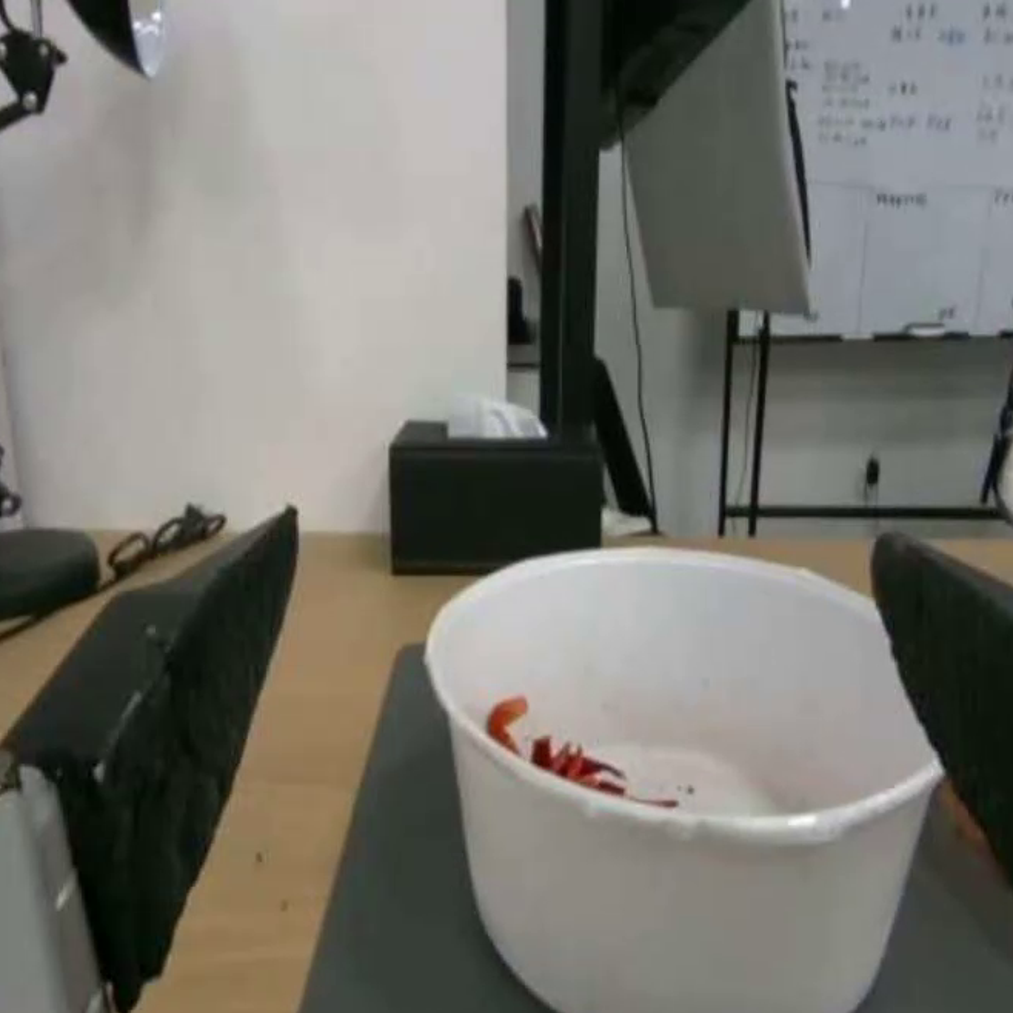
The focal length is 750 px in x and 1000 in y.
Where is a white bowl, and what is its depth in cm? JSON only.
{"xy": [722, 918], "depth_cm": 23.9}
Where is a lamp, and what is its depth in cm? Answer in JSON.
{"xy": [3, 575], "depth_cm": 62.2}
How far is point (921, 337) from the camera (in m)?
2.820
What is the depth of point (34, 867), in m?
0.066
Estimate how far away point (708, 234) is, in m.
1.862
